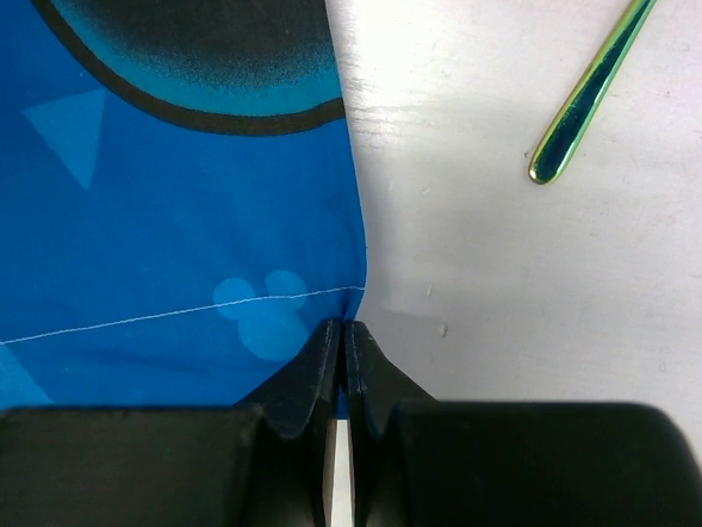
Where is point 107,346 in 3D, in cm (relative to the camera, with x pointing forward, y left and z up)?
(17.4, 9.2, -3.1)

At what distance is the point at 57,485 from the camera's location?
0.03 m

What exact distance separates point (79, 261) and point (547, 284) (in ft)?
0.55

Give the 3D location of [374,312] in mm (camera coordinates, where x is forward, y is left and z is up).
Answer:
(172, -9, -18)

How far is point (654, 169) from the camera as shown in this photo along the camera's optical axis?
6.23 inches

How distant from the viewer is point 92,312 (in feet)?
0.56

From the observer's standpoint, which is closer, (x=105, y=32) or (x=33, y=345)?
(x=105, y=32)

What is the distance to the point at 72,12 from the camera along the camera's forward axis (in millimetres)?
151

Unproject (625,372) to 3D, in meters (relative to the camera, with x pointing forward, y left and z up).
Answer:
(0.173, -0.101, -0.040)

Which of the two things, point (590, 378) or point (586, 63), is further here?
point (590, 378)

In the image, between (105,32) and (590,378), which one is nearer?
(105,32)

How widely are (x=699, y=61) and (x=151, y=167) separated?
0.18 meters

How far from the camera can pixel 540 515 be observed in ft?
0.10

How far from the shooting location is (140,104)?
0.514 feet

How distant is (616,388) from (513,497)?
6.77 inches

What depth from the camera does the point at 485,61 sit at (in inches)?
6.06

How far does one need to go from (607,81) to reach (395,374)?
0.12 m

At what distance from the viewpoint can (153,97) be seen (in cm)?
15.6

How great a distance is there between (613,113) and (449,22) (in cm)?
6.2

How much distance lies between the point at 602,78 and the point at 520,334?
90mm

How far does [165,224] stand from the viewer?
0.538ft
